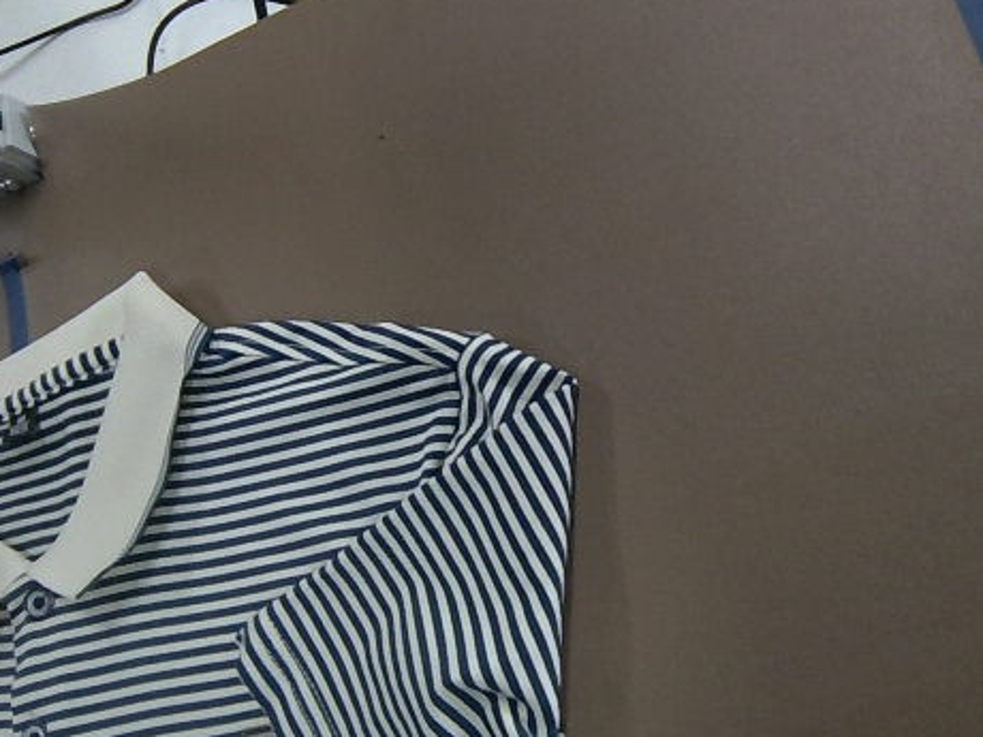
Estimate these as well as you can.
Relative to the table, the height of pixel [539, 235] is 0.0 cm.
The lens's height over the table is 30.9 cm.
